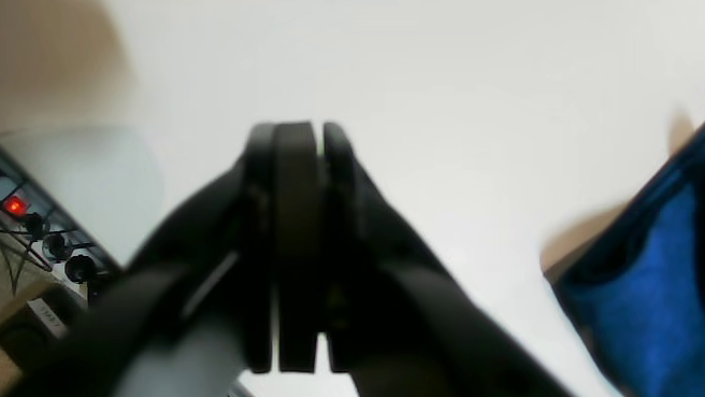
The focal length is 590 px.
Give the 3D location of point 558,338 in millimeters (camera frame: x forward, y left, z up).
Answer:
(206, -69, -47)

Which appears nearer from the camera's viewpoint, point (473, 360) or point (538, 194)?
point (473, 360)

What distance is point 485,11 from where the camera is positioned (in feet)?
0.648

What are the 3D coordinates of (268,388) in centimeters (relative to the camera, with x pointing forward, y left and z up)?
(17.7, 2.6, -5.8)

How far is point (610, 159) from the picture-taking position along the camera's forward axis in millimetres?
211

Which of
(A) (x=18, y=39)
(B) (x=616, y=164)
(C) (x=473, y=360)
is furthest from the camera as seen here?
(B) (x=616, y=164)

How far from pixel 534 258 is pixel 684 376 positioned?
69mm

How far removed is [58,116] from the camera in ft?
0.518

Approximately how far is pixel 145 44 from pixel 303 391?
0.376 ft

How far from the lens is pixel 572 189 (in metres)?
0.207

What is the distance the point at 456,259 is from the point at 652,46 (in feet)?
0.345

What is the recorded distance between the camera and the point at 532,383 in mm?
66

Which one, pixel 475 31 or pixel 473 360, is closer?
pixel 473 360

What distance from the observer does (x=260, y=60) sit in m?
0.175

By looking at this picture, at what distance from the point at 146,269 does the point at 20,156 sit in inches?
3.93

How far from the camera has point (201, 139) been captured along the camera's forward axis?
0.557ft

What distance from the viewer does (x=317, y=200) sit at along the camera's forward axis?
0.324ft

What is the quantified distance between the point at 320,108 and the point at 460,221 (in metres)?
0.058

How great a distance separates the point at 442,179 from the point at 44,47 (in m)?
0.126

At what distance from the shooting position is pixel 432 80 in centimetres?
19.2

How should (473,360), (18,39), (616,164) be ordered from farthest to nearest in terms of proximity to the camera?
(616,164), (18,39), (473,360)

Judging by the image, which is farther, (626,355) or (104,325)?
(626,355)

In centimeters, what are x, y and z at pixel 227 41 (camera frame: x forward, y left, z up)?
(17.2, 3.8, 4.7)
